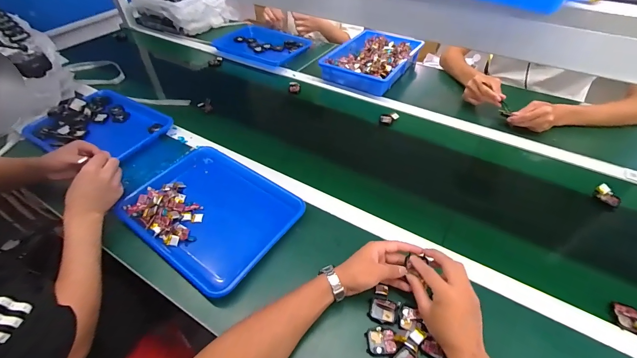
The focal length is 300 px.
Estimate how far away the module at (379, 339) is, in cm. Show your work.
Endpoints: (366, 341), (396, 341)
True size: about 4.6 cm
Size in the image = 396 - 366 = 30 px
Depth = focal length * true size / size in the image = 300 * 4.6 / 30 = 46.0 cm
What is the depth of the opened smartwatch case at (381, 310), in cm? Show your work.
Endpoints: (369, 308), (397, 314)
True size: about 4.7 cm
Size in the image = sqrt((397 - 369)^2 + (314 - 308)^2) = 29 px
Depth = focal length * true size / size in the image = 300 * 4.7 / 29 = 48.6 cm
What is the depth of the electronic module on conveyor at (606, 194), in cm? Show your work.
Endpoints: (596, 186), (617, 207)
True size: about 6.4 cm
Size in the image = sqrt((617 - 596)^2 + (207 - 186)^2) = 30 px
Depth = focal length * true size / size in the image = 300 * 6.4 / 30 = 64.0 cm
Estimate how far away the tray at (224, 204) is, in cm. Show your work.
Endpoints: (149, 180), (249, 272)
True size: about 29.1 cm
Size in the image = sqrt((249 - 149)^2 + (272 - 180)^2) = 136 px
Depth = focal length * true size / size in the image = 300 * 29.1 / 136 = 64.2 cm
